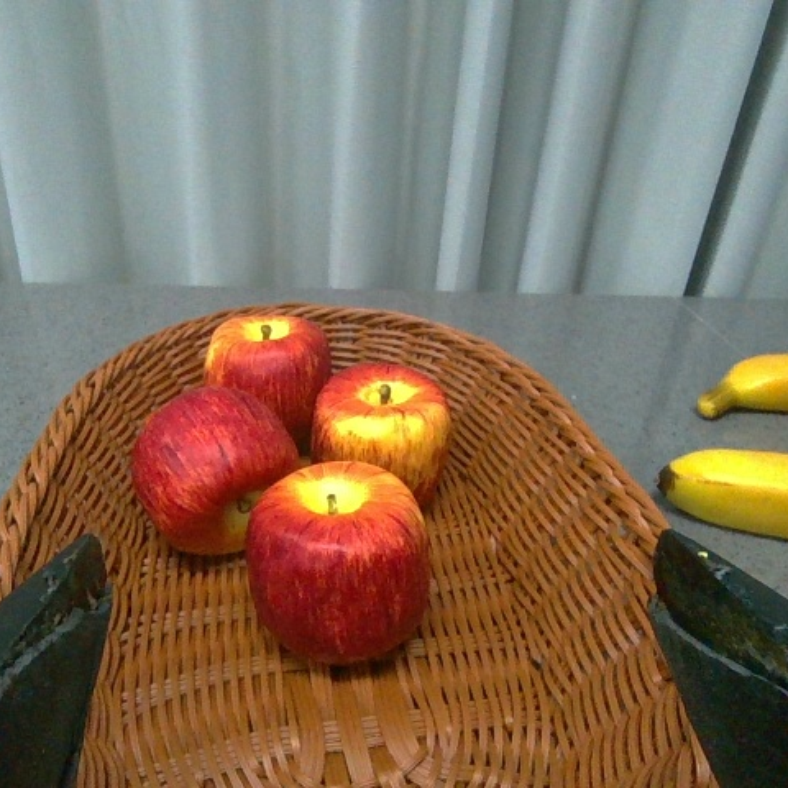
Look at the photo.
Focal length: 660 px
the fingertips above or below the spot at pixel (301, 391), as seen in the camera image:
below
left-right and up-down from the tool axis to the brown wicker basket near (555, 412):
right by 4.1 in and down by 3.3 in
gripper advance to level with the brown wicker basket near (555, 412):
7.1 in
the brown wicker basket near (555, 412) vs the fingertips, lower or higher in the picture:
higher
